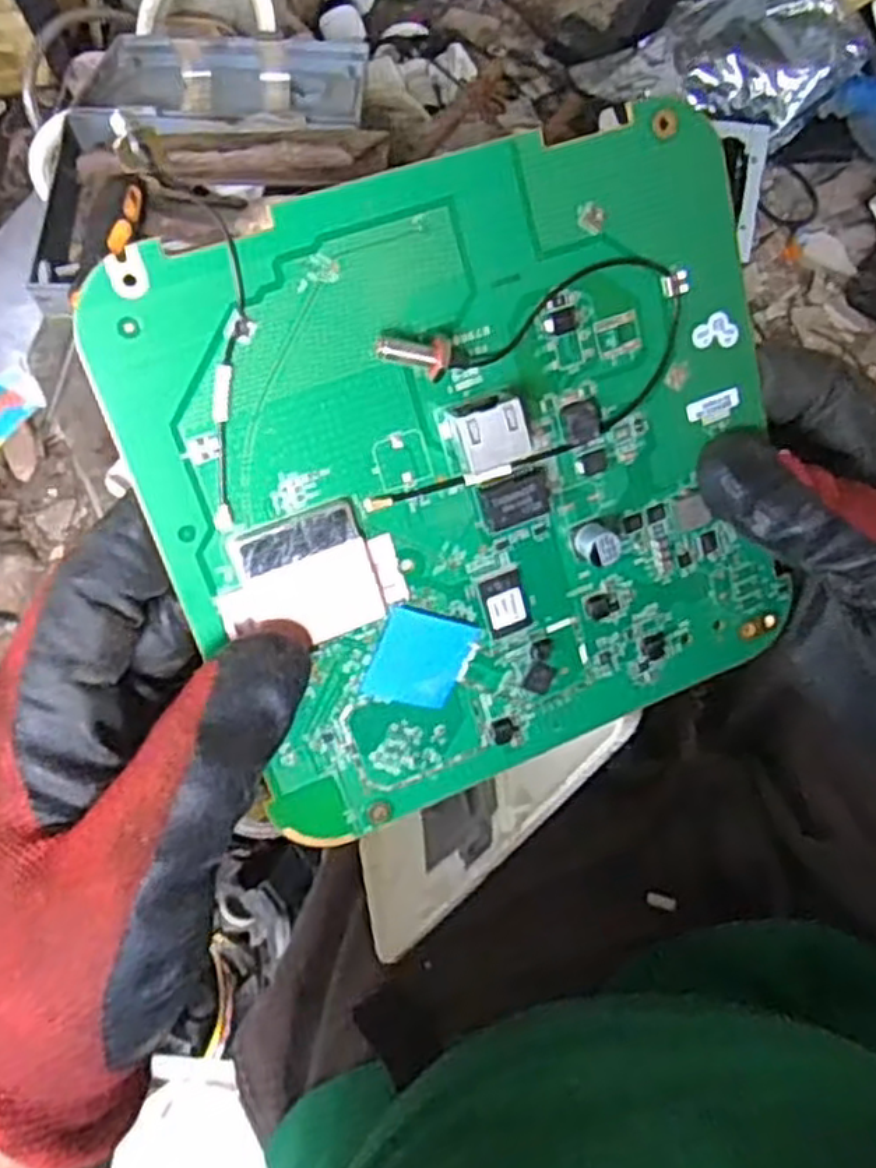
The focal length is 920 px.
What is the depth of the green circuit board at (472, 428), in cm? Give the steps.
Edges: (111, 439), (741, 189)
Real size: about 18.1 cm
Size in the image = sqrt((741 - 111)^2 + (439 - 189)^2) = 678 px
Depth = focal length * real size / size in the image = 920 * 18.1 / 678 = 24.6 cm
